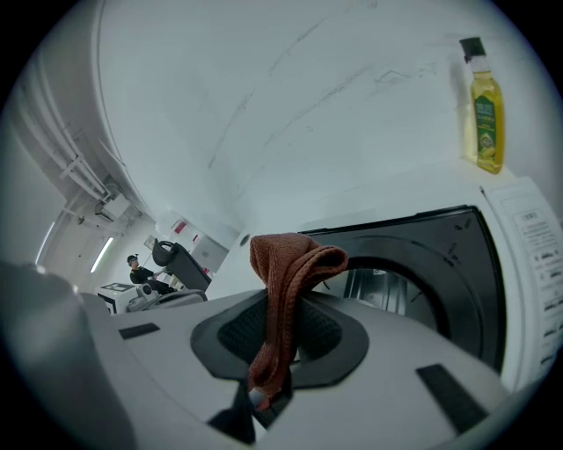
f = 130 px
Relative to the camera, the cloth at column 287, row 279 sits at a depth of 93 millimeters.
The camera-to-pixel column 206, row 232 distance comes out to 1242 millimeters.
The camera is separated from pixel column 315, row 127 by 229 millimeters.
